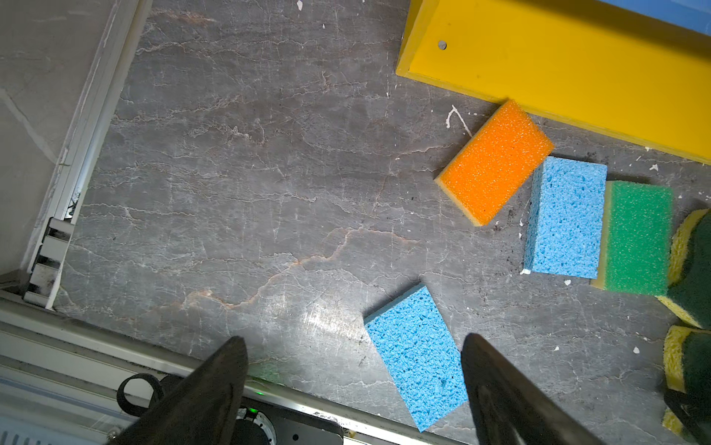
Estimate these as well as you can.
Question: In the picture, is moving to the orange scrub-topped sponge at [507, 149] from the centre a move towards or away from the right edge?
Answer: towards

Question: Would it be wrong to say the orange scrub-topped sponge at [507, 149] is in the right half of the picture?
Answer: no

